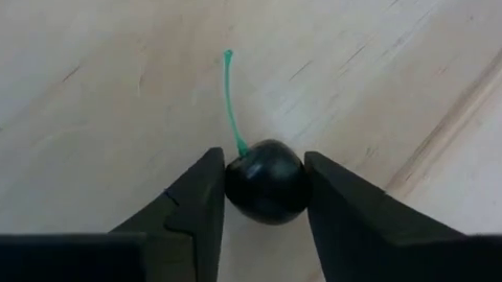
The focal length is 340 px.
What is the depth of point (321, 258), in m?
0.088
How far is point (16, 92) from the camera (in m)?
0.107
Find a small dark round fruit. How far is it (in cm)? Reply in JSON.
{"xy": [268, 185], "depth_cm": 9.5}
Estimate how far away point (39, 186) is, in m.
0.107
